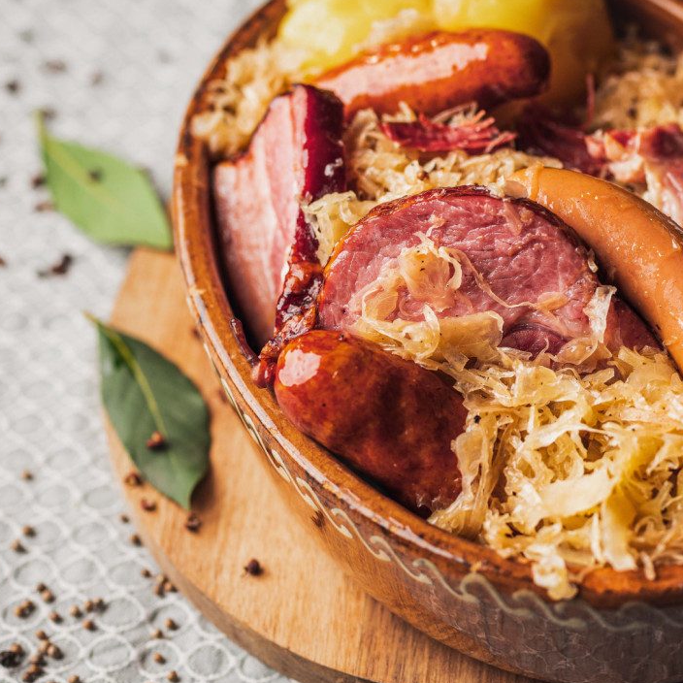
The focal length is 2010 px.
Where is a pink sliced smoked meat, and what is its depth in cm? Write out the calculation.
Pixel: (495, 269)
Endpoints: (342, 242), (646, 326)
Size in the image = sqrt((646 - 342)**2 + (326 - 242)**2) = 315 px
True size ~ 8.8 cm
Distance from the camera = focal length * true size / size in the image = 2010 * 8.8 / 315 = 56.2 cm
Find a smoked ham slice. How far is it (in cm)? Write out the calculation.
Pixel: (275, 205)
Endpoints: (250, 343), (305, 85)
Size in the image = sqrt((305 - 250)**2 + (343 - 85)**2) = 264 px
True size ~ 7.9 cm
Distance from the camera = focal length * true size / size in the image = 2010 * 7.9 / 264 = 60.1 cm
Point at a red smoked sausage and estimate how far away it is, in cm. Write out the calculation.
Pixel: (441, 72)
Endpoints: (319, 85), (547, 61)
Size in the image = sqrt((547 - 319)**2 + (85 - 61)**2) = 229 px
True size ~ 7.0 cm
Distance from the camera = focal length * true size / size in the image = 2010 * 7.0 / 229 = 61.4 cm
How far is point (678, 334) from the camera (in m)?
0.554
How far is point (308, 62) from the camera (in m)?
0.650
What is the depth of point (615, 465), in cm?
53.6
